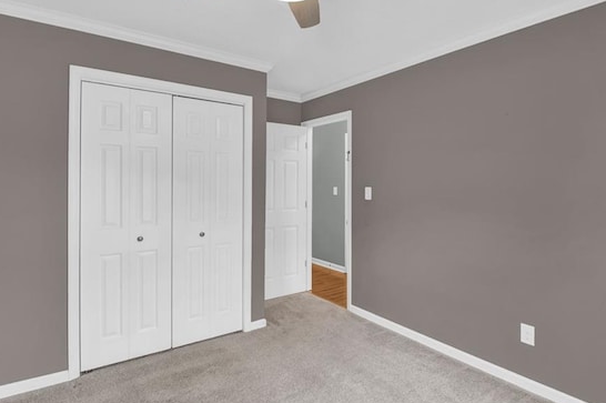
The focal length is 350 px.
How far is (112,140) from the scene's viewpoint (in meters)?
2.51

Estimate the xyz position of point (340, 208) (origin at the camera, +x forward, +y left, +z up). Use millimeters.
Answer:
(5256, -571, -97)

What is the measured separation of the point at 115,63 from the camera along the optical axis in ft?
8.27

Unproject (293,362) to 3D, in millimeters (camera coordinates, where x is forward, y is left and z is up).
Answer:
(2624, 67, -1200)

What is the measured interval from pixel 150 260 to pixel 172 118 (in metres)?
1.12

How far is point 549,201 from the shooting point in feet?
6.94

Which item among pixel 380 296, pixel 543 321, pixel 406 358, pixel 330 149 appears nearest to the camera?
pixel 543 321

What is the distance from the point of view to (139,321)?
267 centimetres

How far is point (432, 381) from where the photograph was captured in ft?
7.72

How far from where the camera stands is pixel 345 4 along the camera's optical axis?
2.09 meters

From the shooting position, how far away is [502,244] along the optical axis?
93.3 inches

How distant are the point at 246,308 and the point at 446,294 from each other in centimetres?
172

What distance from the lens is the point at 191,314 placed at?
291cm

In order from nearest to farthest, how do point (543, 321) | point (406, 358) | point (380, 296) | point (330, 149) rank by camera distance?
point (543, 321) → point (406, 358) → point (380, 296) → point (330, 149)

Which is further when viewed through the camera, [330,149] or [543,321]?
[330,149]

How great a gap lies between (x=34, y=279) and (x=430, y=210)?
9.46 feet

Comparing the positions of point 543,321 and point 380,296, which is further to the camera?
point 380,296

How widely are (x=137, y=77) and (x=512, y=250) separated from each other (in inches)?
116

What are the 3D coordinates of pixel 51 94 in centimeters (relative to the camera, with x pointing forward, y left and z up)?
(232, 166, 71)

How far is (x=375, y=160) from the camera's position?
11.0 feet

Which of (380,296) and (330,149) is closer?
(380,296)

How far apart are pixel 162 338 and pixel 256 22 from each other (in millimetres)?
2467

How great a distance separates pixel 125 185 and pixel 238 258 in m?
1.10
